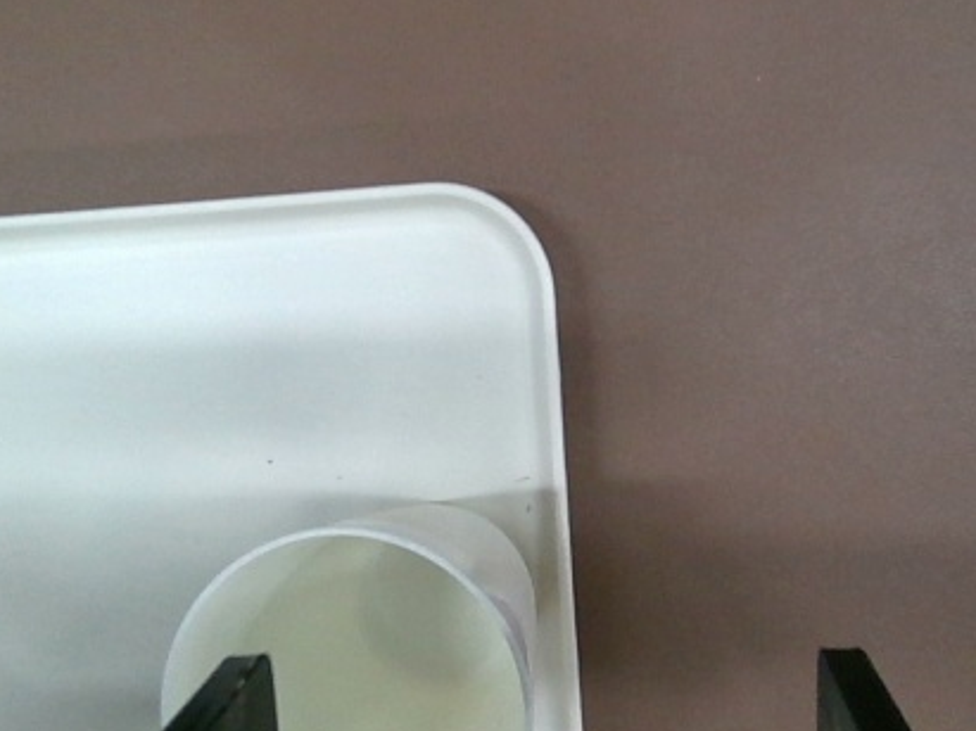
How would the gripper need to translate, in its own coordinates, for its tips to touch the tray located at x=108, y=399?
A: 0.136 metres left, then 0.027 metres down, then 0.113 metres forward B: 0.136 metres right, then 0.027 metres down, then 0.113 metres forward C: 0.136 metres left, then 0.027 metres up, then 0.113 metres forward D: 0.136 metres right, then 0.027 metres up, then 0.113 metres forward
C

does the gripper need to shift right to line up with the cup located at x=393, y=623
A: Yes B: No
B

